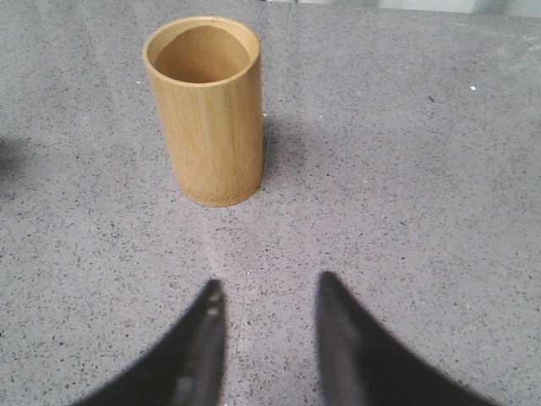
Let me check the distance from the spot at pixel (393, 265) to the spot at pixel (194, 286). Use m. 0.155 m
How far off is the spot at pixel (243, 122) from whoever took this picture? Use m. 0.296 m
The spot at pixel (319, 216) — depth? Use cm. 35.7 cm
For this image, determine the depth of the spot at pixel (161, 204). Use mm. 362 mm
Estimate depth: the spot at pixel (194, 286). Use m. 0.315 m
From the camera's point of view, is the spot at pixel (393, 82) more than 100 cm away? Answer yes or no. no
